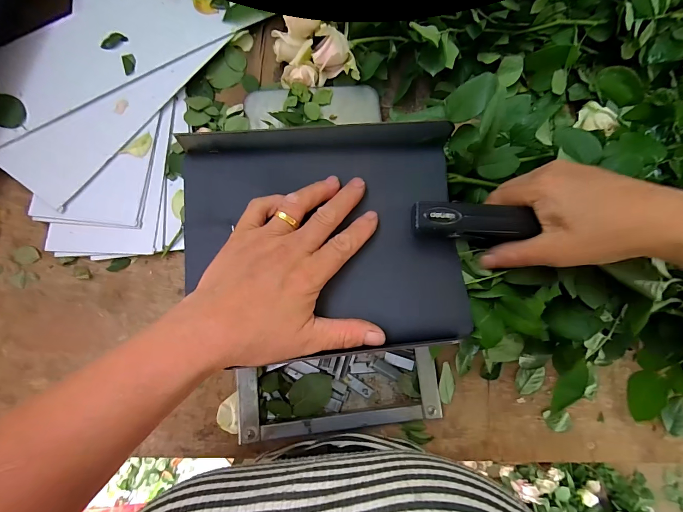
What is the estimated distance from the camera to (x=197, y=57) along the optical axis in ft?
1.42

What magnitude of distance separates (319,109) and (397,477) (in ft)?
1.28

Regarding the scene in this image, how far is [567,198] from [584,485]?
4.493ft

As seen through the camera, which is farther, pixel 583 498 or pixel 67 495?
pixel 583 498

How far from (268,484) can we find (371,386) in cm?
22.0

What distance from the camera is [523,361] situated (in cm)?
39.6

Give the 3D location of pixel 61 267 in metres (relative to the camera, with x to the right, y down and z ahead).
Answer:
(-0.326, 0.014, 0.387)

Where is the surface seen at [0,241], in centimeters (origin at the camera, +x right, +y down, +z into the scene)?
(-39.6, -1.7, 38.6)

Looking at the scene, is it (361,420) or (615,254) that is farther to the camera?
(361,420)

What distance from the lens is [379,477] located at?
0.18 metres

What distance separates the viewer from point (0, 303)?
1.243 ft

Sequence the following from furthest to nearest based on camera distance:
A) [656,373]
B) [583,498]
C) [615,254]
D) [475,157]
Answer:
[583,498] > [656,373] > [475,157] > [615,254]

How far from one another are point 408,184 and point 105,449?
0.26 meters

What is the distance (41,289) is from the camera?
0.38 m

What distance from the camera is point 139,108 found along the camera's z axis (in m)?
0.41

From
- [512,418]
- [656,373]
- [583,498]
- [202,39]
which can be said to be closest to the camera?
[656,373]

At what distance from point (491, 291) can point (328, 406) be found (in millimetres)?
224

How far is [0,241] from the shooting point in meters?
0.39

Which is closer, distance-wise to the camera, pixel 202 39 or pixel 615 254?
pixel 615 254

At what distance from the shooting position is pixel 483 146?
28.0 cm

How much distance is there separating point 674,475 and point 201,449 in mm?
1678

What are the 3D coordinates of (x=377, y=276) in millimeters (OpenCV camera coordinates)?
(27, 16, 253)

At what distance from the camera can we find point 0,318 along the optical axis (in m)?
0.38
